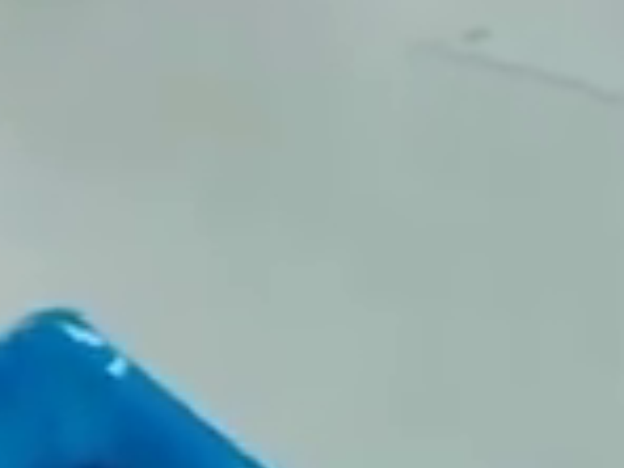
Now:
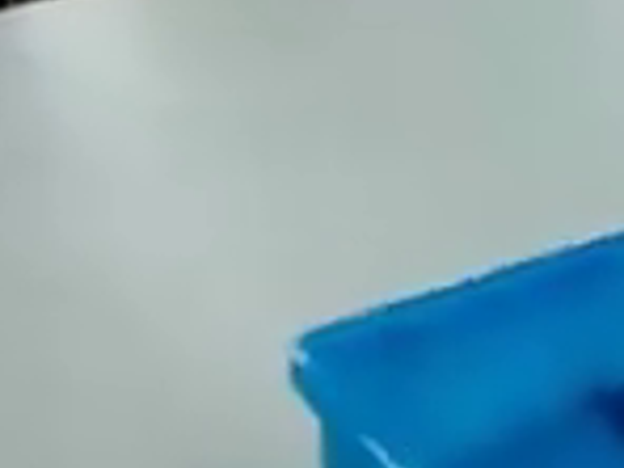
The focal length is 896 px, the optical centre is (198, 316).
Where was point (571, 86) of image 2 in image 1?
[151, 102]
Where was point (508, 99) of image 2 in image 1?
[78, 134]
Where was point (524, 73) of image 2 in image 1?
[105, 99]
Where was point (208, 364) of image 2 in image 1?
out of view
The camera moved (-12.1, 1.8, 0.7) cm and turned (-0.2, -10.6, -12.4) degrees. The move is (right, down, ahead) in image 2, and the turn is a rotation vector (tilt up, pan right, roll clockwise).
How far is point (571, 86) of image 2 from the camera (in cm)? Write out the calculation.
In image 1: (151, 102)
Lens distortion: too large to triangulate
Depth by eye ≈ 45.2 cm
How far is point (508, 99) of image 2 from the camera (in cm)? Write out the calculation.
In image 1: (78, 134)
Lens distortion: too large to triangulate
Depth by eye ≈ 44.2 cm
